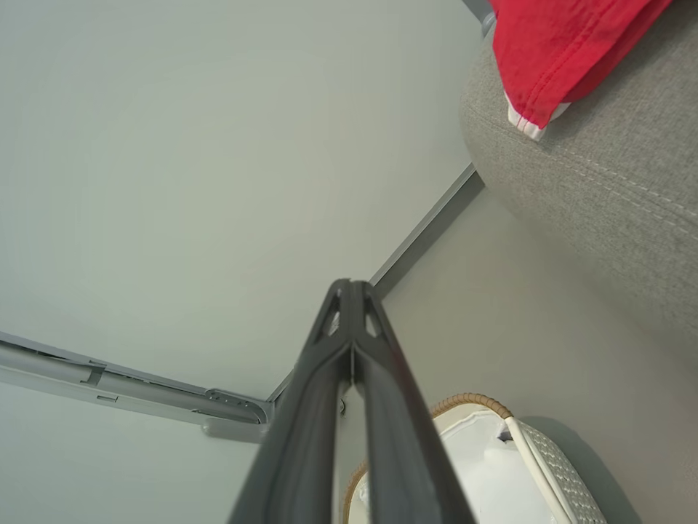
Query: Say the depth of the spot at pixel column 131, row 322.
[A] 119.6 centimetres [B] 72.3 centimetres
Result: [B] 72.3 centimetres
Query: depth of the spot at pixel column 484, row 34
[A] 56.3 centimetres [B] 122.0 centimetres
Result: [A] 56.3 centimetres
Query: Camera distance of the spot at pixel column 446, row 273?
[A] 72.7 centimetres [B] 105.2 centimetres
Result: [A] 72.7 centimetres
